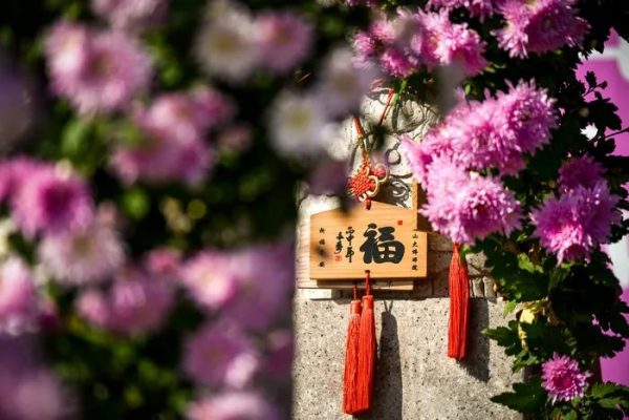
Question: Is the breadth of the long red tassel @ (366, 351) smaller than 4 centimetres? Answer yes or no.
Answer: Yes.

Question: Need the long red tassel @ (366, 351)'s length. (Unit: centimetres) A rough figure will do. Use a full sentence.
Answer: The span of the long red tassel @ (366, 351) along its longest direction is 16 centimetres.

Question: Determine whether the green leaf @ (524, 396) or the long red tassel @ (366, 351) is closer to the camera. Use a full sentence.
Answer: Comparing the green leaf @ (524, 396) with the long red tassel @ (366, 351), the nearer to the camera is the green leaf.

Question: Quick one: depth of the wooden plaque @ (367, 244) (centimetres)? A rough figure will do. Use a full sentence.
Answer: The wooden plaque @ (367, 244) is at a depth of 172 centimetres.

